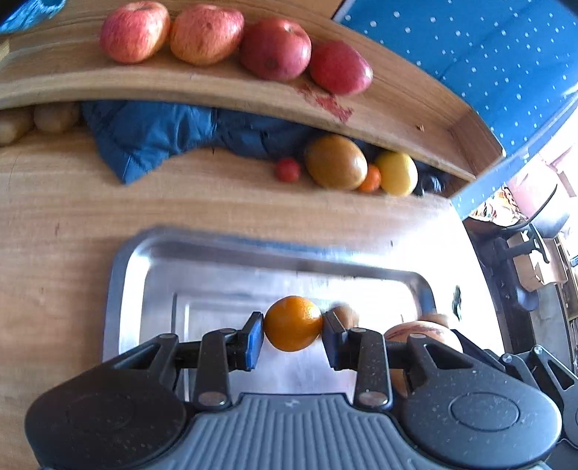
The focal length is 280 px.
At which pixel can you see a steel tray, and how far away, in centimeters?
(124, 278), 15.3 centimeters

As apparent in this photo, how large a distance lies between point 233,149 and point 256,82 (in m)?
0.070

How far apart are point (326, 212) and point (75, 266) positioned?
0.232m

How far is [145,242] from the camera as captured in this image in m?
0.170

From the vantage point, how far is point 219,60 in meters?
0.219

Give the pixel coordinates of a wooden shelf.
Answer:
[216, 85]

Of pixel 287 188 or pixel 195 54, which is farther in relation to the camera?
pixel 287 188

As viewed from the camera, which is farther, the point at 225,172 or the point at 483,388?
the point at 225,172

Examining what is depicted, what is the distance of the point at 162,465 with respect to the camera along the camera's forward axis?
3.3 cm

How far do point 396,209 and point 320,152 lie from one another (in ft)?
0.449

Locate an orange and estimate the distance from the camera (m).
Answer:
(292,323), 0.142 m

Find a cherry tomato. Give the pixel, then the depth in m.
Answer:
(287, 169), 0.262 m

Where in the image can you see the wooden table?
(50,218)

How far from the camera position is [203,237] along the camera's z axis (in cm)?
19.2

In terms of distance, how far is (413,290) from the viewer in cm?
27.1

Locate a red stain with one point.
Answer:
(327, 104)

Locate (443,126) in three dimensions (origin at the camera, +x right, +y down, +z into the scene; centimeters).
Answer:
(26.5, -19.3, 39.5)

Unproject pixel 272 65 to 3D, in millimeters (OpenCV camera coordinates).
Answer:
(-15, -151, 211)

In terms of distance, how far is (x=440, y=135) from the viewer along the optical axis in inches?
14.59

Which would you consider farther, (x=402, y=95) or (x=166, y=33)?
(x=402, y=95)

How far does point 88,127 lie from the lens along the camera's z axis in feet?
0.674

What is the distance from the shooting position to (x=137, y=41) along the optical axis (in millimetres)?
151

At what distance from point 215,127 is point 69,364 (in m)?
0.224
